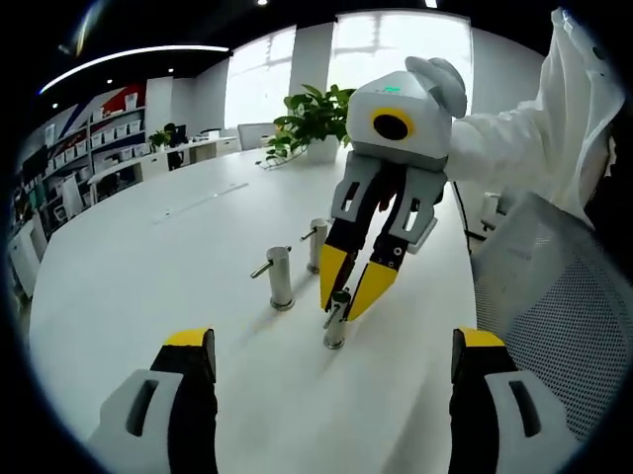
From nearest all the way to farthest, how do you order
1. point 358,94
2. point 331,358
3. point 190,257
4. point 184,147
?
point 358,94 < point 331,358 < point 190,257 < point 184,147

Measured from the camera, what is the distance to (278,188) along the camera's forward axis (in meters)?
0.533

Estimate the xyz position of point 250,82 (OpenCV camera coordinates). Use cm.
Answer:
(-141.7, -284.2, 274.6)

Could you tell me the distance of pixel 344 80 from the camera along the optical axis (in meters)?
2.067

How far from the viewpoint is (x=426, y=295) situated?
0.232 metres

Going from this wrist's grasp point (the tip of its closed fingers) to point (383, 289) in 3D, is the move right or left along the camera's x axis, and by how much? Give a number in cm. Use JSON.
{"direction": "right", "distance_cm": 3.3}

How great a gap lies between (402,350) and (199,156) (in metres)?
3.950

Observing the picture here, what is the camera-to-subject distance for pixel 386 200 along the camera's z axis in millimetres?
183

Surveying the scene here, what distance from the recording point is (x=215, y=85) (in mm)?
3103

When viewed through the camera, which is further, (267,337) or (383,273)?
(267,337)

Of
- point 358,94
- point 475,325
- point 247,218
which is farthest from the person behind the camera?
point 247,218

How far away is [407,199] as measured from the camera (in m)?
0.144

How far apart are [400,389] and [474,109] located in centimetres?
257.1

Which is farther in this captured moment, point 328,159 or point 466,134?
point 328,159

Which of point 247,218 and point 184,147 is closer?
point 247,218

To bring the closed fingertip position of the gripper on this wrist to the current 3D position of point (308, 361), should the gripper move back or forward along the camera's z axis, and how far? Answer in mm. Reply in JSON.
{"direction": "forward", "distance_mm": 41}

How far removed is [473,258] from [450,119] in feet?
0.931

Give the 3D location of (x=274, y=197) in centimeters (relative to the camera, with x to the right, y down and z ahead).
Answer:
(-13.0, -10.4, 47.2)

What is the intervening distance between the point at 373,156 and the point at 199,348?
170 millimetres

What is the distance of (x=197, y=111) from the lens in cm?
363.8

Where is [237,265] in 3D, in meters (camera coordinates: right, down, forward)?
(-0.121, 0.032, 0.255)

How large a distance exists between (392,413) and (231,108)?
14.986ft

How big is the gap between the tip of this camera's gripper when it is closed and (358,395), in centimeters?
6.8

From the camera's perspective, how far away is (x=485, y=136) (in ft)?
0.540

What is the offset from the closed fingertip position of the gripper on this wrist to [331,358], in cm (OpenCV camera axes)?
(-0.2, 4.3, 4.5)

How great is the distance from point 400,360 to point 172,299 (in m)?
0.252

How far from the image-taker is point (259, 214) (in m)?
0.385
